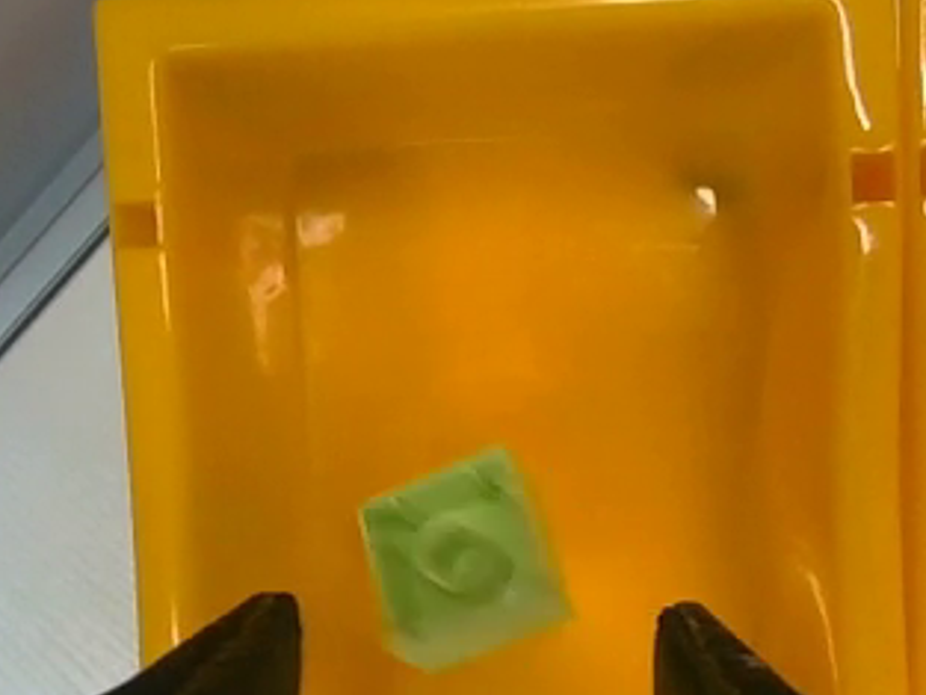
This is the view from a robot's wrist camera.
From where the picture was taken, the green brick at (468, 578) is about 22.8 cm away.
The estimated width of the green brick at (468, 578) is 3.5 cm.
